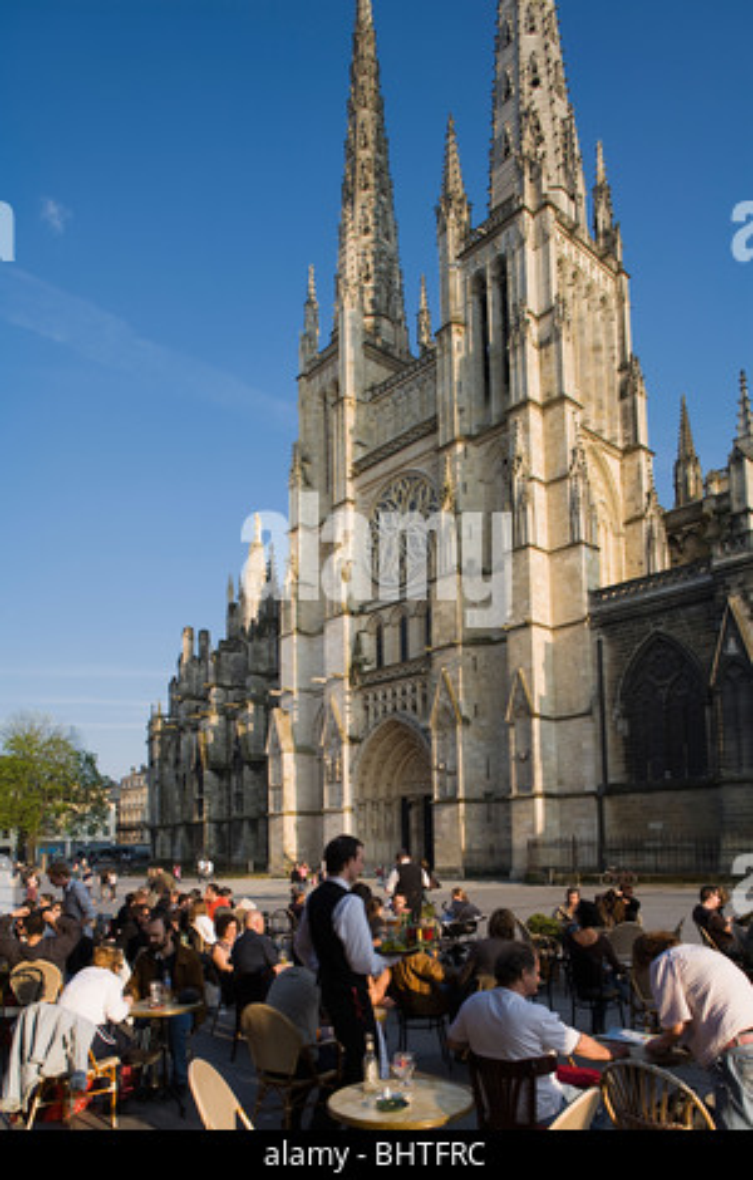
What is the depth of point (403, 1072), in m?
4.066
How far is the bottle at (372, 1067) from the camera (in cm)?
407.4
